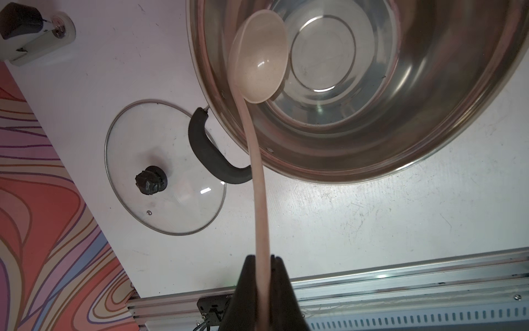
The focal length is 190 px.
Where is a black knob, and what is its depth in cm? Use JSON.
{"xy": [151, 179], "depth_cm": 30.5}
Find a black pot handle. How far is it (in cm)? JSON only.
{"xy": [210, 156], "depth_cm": 18.7}
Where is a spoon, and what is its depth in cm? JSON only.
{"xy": [258, 60], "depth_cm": 22.2}
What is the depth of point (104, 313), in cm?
44.0
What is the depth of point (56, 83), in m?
0.338
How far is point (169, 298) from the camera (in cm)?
45.0
